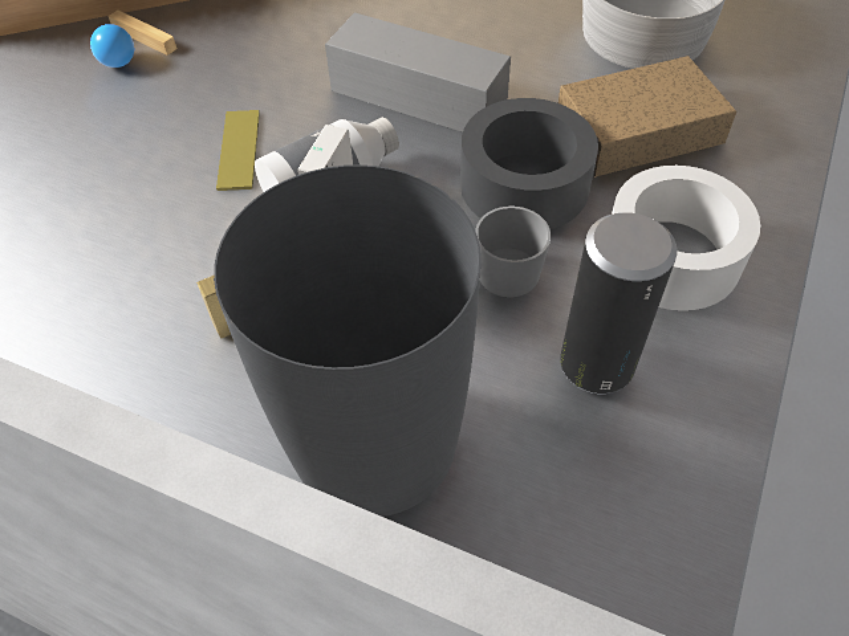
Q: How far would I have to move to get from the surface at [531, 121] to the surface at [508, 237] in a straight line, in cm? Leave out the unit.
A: 11.6
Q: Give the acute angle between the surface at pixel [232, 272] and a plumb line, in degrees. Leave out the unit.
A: 1
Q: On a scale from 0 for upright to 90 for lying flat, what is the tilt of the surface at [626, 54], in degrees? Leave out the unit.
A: 9
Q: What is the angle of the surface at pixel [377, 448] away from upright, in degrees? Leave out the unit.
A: 2
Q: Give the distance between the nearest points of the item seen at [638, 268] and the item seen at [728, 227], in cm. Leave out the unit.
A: 4.4
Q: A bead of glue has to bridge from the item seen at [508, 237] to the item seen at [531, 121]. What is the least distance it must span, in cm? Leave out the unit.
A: 1.7
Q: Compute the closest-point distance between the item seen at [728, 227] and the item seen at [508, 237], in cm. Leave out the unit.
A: 5.0
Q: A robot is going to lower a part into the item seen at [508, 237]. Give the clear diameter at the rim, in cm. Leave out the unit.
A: 5.1
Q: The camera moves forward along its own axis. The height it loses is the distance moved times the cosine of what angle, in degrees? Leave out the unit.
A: 36
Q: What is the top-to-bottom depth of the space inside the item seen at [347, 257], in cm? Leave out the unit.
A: 18.4
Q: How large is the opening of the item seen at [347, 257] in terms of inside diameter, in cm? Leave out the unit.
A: 12.8
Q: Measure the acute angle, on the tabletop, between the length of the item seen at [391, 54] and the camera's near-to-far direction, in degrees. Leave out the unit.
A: 62
